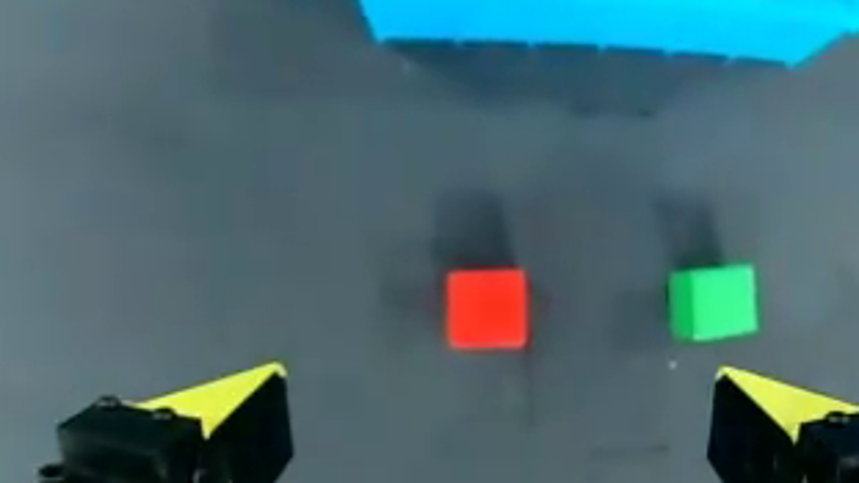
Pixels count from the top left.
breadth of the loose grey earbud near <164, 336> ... can't see any loose grey earbud
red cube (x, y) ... <487, 307>
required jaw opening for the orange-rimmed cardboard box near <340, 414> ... not in the image
